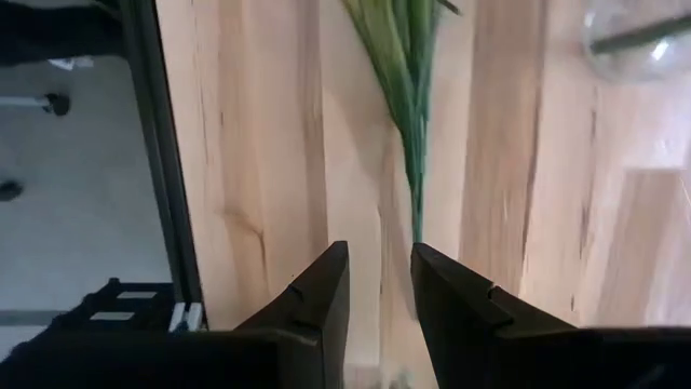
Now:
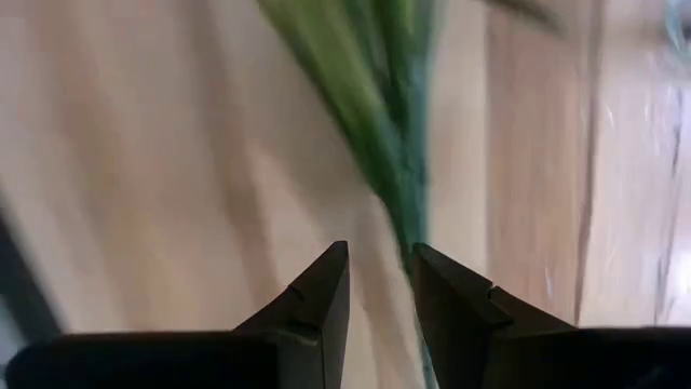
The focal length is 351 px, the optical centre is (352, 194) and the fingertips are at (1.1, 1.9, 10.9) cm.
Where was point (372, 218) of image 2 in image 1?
[392, 144]
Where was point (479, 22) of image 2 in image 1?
[470, 23]
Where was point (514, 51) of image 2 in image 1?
[490, 46]
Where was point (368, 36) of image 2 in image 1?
[402, 24]
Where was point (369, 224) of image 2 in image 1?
[391, 148]
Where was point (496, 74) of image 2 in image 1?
[478, 57]
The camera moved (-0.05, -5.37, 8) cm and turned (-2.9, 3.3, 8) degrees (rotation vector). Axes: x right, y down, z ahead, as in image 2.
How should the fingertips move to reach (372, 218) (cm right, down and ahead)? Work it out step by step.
Same point in image 1: (392, 144)
Lens distortion: small
Without the rotation = (392, 144) rotated by (2.9, -3.3, -8) degrees = (363, 122)
Shift in y = 122 - 218 = -96 px
Pixels from centre = 122 - 194 = -72 px
Depth = (focal length * move down - pixels from centre * move ahead) / shift = (351 * (-5.37) - (-72) * 8) / (-96) = (-1884.87 - (-576)) / (-96) = -1308.87 / (-96) = 13.6 cm
Right of the camera = (x - centre x) * depth / focal length = (372 - 352) * 13.6 / 351 = 0.8 cm
Down from the camera = (y - centre y) * depth / focal length = (218 - 194) * 13.6 / 351 = 0.9 cm
From the fingertips = (right, down, depth) - fingertips = (0.8, 0.9, 13.6) - (1.1, 1.9, 10.9) = (-0.3, -1.0, 2.7) cm
Between the fingers? no
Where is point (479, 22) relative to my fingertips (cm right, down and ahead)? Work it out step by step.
Same point in image 1: (470, 23)
Lens distortion: small
Without the rotation = (470, 23) rotated by (2.9, -3.3, -8) degrees = (425, -10)
Shift in x = 425 - 479 = -54 px
Pixels from centre = 425 - 352 = 73 px
Depth = (focal length * move right - pixels from centre * move ahead) / shift = (351 * (-0.05) - 73 * 8) / (-54) = (-17.55 - 584) / (-54) = -601.55 / (-54) = 11.1 cm
Right of the camera = (x - centre x) * depth / focal length = (479 - 352) * 11.1 / 351 = 4.0 cm
Down from the camera = (y - centre y) * depth / focal length = (22 - 194) * 11.1 / 351 = -5.4 cm
From the fingertips = (right, down, depth) - fingertips = (4.0, -5.4, 11.1) - (1.1, 1.9, 10.9) = (2.9, -7.3, 0.2) cm
Between the fingers? no
